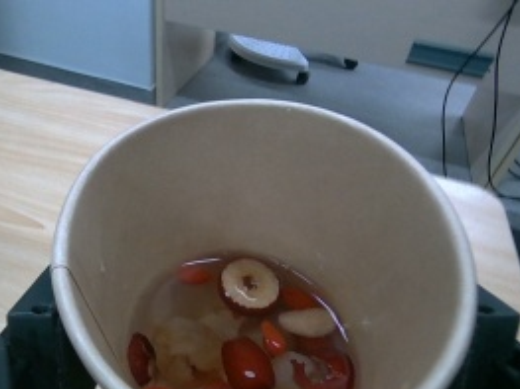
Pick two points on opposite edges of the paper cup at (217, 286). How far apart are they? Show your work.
Real span ≈ 6.8 cm
Opposite edges: (54, 286), (473, 286)
Span in the image = 473 - 54 = 419 px
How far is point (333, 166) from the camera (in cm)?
10.0
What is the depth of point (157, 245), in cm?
12.1
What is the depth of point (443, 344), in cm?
6.6
